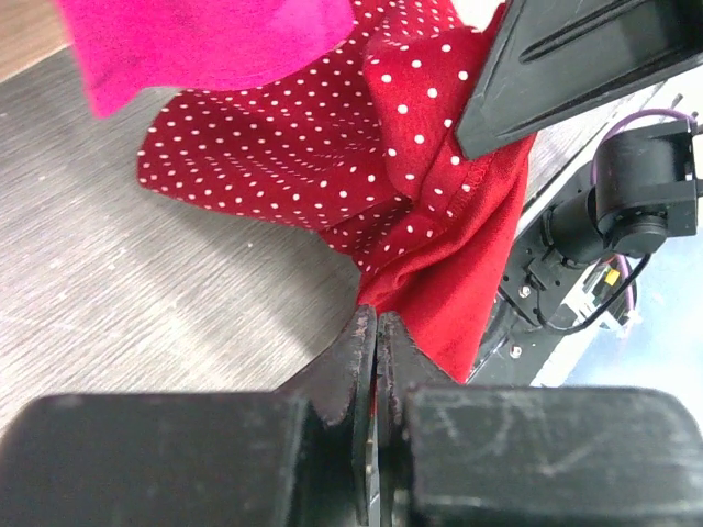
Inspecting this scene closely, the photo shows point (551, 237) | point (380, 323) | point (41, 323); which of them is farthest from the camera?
point (551, 237)

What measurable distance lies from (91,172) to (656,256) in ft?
1.759

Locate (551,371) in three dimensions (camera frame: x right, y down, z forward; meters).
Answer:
(0.180, 0.097, 0.412)

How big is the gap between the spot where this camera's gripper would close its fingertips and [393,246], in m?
0.074

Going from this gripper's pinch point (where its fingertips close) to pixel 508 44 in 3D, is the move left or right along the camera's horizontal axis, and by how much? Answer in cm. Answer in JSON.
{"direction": "right", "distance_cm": 4.3}

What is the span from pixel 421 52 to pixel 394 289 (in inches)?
3.98

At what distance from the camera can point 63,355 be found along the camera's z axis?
0.312 metres

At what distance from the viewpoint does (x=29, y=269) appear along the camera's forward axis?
0.320 m

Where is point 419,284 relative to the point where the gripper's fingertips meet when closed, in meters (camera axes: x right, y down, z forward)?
(0.024, -0.009, 0.066)

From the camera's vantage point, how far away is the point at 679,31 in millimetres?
135

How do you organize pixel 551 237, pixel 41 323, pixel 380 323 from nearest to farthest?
pixel 380 323, pixel 41 323, pixel 551 237

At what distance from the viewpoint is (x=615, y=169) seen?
0.343 metres

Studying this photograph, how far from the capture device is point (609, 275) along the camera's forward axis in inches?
18.23

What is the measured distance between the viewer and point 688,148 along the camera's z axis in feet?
1.039

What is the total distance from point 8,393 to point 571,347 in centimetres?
43.1

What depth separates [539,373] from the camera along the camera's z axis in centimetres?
40.8

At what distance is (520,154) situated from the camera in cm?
16.9

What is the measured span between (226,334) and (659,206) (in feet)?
1.049

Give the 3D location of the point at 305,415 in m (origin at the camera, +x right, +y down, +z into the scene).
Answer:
(-0.004, 0.013, 0.040)

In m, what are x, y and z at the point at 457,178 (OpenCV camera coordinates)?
(0.040, -0.032, 0.177)

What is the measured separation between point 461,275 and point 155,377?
227 mm

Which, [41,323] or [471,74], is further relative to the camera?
[41,323]

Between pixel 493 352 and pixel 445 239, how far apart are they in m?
0.237

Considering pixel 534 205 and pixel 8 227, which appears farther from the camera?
pixel 534 205

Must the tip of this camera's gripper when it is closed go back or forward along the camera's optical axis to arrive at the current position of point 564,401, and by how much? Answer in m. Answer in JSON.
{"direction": "back", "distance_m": 0.116}

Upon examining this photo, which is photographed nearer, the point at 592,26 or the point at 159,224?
the point at 592,26

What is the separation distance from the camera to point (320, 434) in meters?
0.043
